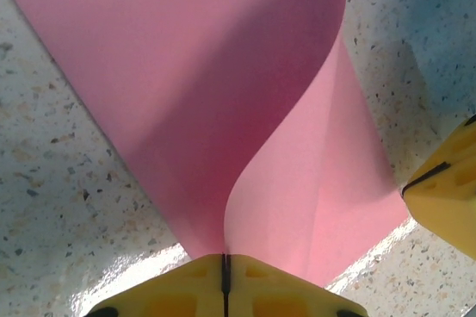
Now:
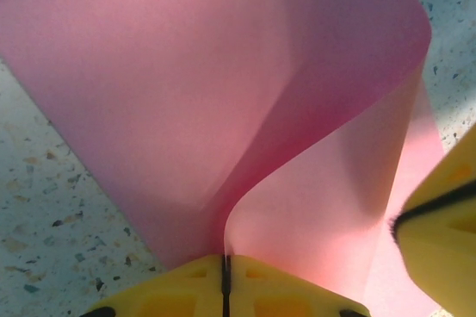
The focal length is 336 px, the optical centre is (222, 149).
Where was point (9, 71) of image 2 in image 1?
[24, 20]
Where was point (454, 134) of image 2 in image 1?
[376, 95]
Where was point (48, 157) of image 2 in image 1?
[50, 86]
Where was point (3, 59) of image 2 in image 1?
[20, 10]
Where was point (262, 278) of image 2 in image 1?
on the gripper
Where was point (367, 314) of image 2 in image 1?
on the gripper
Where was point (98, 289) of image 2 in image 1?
[85, 198]
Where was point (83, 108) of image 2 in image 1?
[77, 50]
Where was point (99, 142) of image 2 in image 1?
[89, 78]
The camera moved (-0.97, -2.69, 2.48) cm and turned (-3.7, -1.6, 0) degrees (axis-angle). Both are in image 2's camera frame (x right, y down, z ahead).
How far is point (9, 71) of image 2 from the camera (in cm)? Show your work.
Match in image 1: (24, 20)
Lens distortion: small
With the camera's turn undone = (24, 20) rotated by (3.7, 1.6, 0) degrees = (31, -3)
Disparity in y = -3 − 71 = -74 px
Pixels from centre = -3 − 149 = -152 px
Depth = (focal length × move down − pixels from centre × move ahead) / disparity = (336 × (-2.69) − (-152) × 2.48) / (-74) = (-903.84 − (-376.96)) / (-74) = -526.88 / (-74) = 7.1 cm
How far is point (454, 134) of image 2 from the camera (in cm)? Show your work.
Match in image 1: (376, 95)
Lens distortion: small
With the camera's turn undone = (376, 95) rotated by (3.7, 1.6, 0) degrees = (390, 72)
Disparity in x = 390 − 454 = -64 px
Pixels from centre = 390 − 222 = 168 px
Depth = (focal length × move right − pixels from centre × move ahead) / disparity = (336 × (-0.97) − 168 × 2.48) / (-64) = (-325.92 − 416.64) / (-64) = -742.56 / (-64) = 11.6 cm
